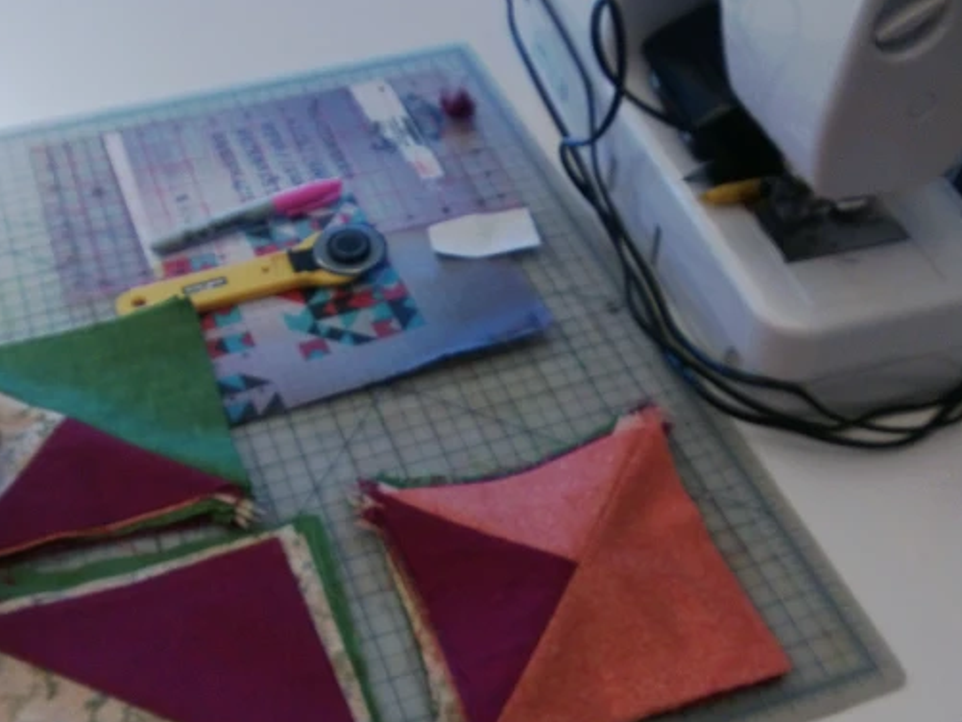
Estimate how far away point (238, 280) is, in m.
0.849
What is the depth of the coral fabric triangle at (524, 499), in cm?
69.7
